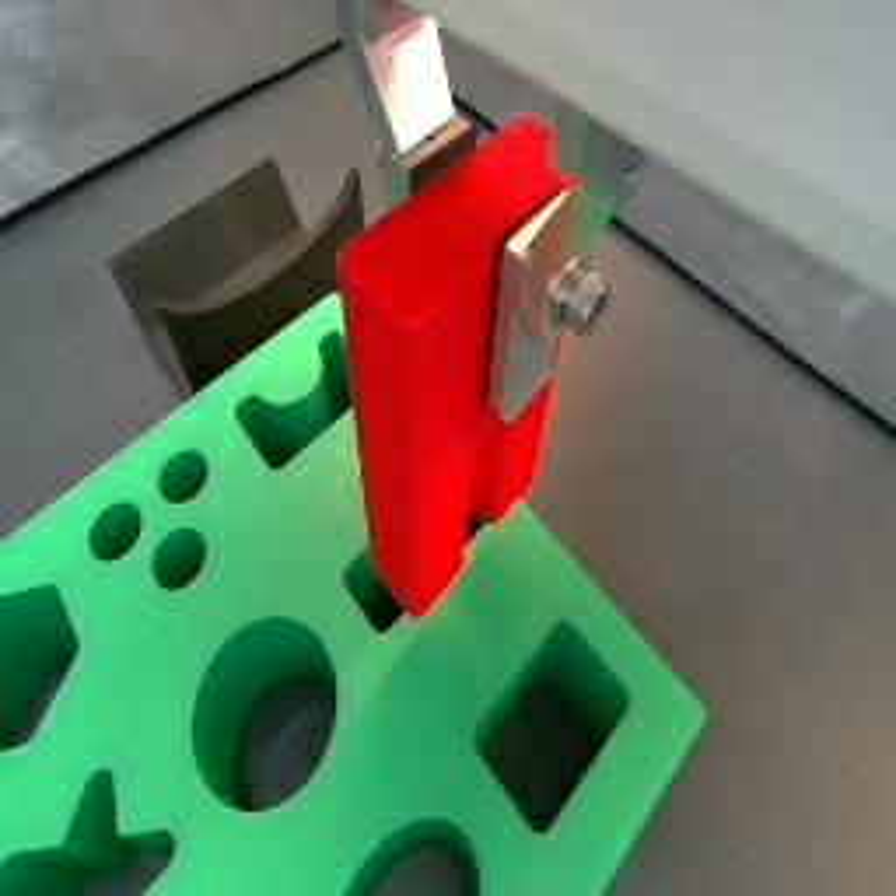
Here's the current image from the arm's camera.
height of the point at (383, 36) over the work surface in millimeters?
196 mm
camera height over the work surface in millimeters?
251 mm
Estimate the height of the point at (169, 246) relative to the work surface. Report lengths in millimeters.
32 mm
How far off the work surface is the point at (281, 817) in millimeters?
50 mm
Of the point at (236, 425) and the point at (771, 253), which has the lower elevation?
The point at (771, 253)
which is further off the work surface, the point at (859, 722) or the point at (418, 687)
The point at (418, 687)
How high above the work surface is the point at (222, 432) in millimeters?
50 mm
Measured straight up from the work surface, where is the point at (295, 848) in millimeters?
50 mm
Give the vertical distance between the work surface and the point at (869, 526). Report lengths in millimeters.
0 mm
